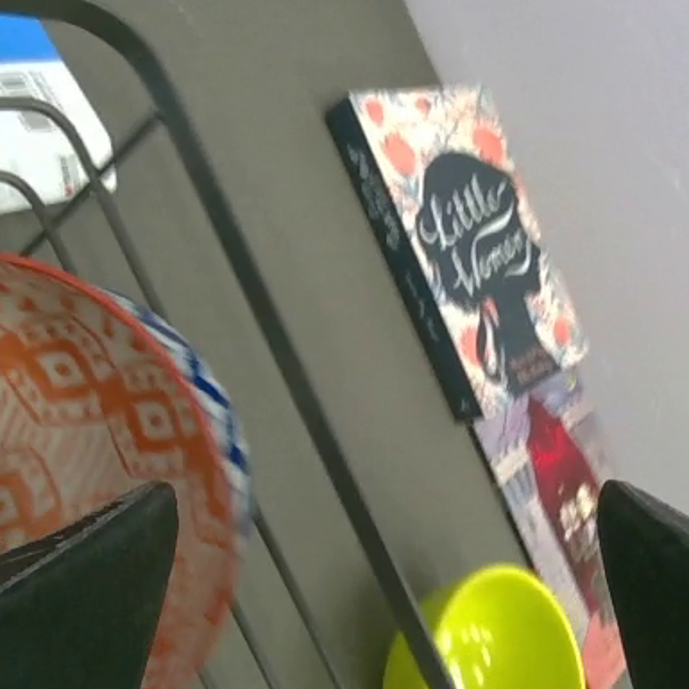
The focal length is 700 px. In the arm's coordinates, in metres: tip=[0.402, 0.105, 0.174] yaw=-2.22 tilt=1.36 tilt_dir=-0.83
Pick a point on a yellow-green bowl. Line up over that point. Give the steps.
Yellow-green bowl: at (503, 684)
Spot straight below the gripper: (109, 586)
Error right in the picture ≈ 0.196 m
Error up in the picture ≈ -0.028 m
Picture right, in the arm's axes = (cos(yaw), sin(yaw)) = (cos(-2.22), sin(-2.22)) = (-0.605, -0.797)
Picture up, in the arm's axes = (-sin(yaw), cos(yaw)) = (0.797, -0.605)
Move = error right · picture right + error up · picture up = 0.196 · (-0.605, -0.797) + (-0.028) · (0.797, -0.605) = (-0.141, -0.139) m
New position = tip + move = (0.402, 0.105) + (-0.141, -0.139) = (0.261, -0.034) m
Length of the move = √((-0.141)² + (-0.139)²) = 0.198 m
Lined up before moving (within 0.02 m)? 0.198 ≥ 0.02, so no
